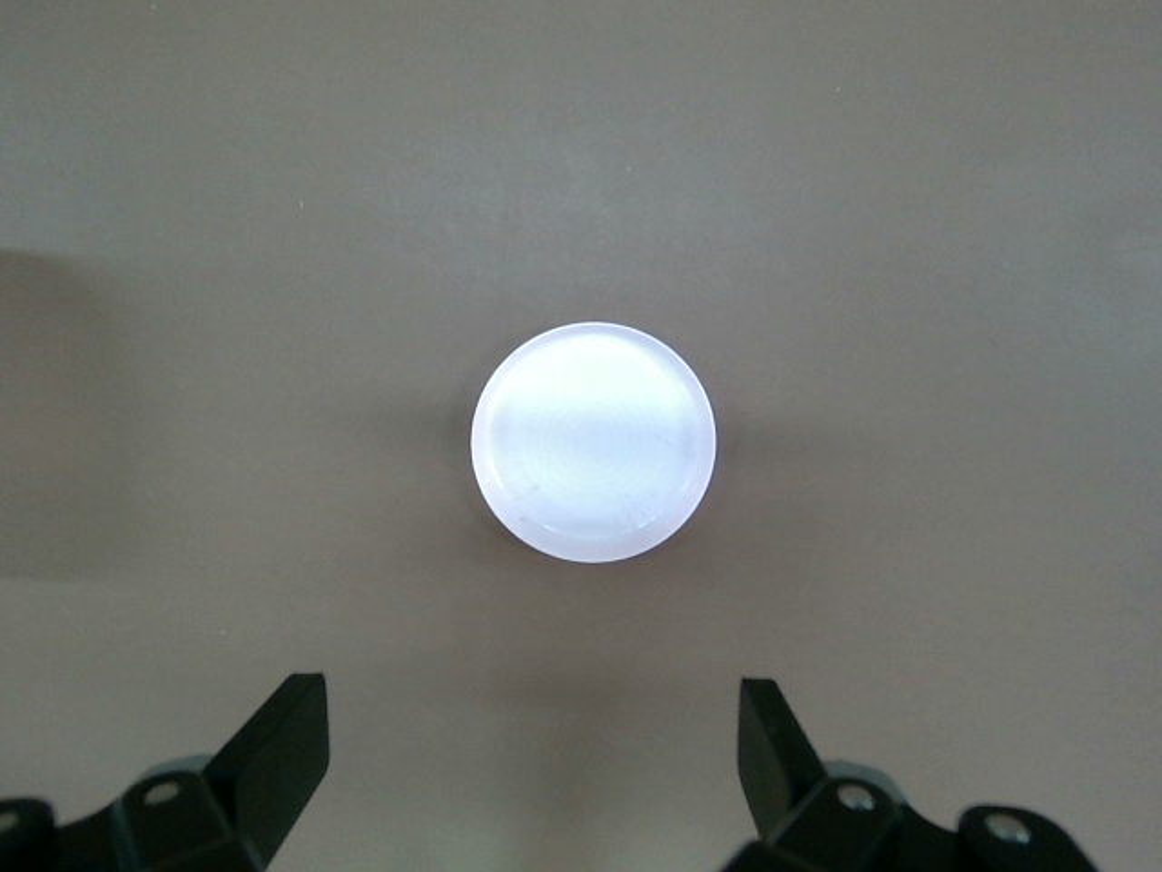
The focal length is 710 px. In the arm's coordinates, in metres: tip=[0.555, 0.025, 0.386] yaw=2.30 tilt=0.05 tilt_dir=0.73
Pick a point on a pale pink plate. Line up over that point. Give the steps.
Pale pink plate: pixel (594, 442)
Where the gripper would land: (566, 436)
Gap right in the image ≈ 0.022 m
Gap up in the image ≈ -0.005 m
Image right, in the arm's axes = (cos(yaw), sin(yaw)) = (cos(2.30), sin(2.30)) = (-0.666, 0.746)
Image up, in the arm's axes = (-sin(yaw), cos(yaw)) = (-0.746, -0.666)
Move = gap right · image right + gap up · image up = 0.022 · (-0.666, 0.746) + (-0.005) · (-0.746, -0.666) = (-0.011, 0.020) m
New position = tip + move = (0.555, 0.025) + (-0.011, 0.020) = (0.544, 0.045) m
Distance to move = √((-0.011)² + 0.020²) = 0.023 m
Lined up already (within 0.02 m)? 0.023 ≥ 0.02, so no
